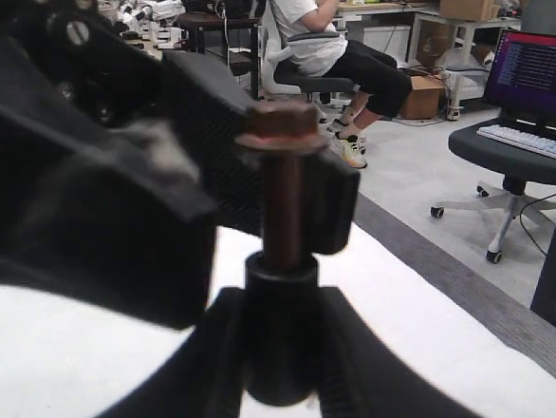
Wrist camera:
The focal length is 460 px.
Query: Estimate, in the real 3D scene, the distance from the spot at (157, 256) to the spot at (164, 373). Measure in meters.
Result: 0.02 metres
Query: depth of the spot at (428, 218)
Measure in meters.
Result: 2.15 metres
Query: How far is the spot at (250, 50) to the spot at (428, 218)? Measure in meters.
Result: 1.13 metres
Query: Of the two, the spot at (375, 190) and the spot at (164, 373), which is closest to the camera?
Result: the spot at (164, 373)
Query: What's the distance from my viewpoint to the spot at (465, 107)? Measure in meters.
Result: 3.34 metres
Query: Would you say the spot at (157, 256) or the spot at (508, 95) is farther from the camera?
Result: the spot at (508, 95)
Query: So how far away from us is the spot at (250, 50) in this picture? Measure in meters.
Result: 2.15 metres
